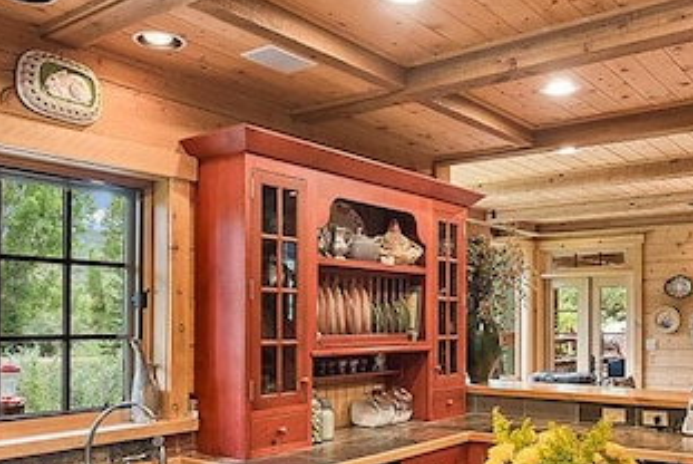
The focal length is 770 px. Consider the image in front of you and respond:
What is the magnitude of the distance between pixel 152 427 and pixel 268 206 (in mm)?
1014

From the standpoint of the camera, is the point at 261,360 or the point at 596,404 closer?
the point at 261,360

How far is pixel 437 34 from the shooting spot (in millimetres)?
2966

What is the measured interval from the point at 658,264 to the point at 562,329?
4.44 ft

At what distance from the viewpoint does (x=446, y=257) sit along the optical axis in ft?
14.2

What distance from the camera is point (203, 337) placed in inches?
126

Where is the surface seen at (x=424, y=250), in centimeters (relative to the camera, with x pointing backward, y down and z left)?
(-414, 11, -42)

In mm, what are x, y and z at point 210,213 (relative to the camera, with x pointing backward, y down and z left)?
(-3211, -71, 566)

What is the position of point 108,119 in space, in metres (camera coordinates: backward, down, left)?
(-2.98, -0.42, 0.91)

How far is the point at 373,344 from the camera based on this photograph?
3.74 m

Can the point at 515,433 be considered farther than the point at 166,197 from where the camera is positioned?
No

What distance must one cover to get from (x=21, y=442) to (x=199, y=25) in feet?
5.14

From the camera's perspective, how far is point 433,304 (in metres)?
4.14

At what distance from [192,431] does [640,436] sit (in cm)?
213

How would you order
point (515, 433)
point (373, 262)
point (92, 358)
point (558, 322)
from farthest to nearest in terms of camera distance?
point (558, 322), point (373, 262), point (92, 358), point (515, 433)

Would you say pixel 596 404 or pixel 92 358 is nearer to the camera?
pixel 92 358

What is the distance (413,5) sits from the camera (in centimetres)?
270

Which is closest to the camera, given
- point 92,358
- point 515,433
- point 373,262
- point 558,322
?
point 515,433

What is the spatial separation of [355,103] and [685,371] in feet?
19.7

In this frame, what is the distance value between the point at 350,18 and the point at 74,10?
93 cm

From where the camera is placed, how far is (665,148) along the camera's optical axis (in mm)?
5114

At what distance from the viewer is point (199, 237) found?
128 inches

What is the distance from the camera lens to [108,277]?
10.2 feet
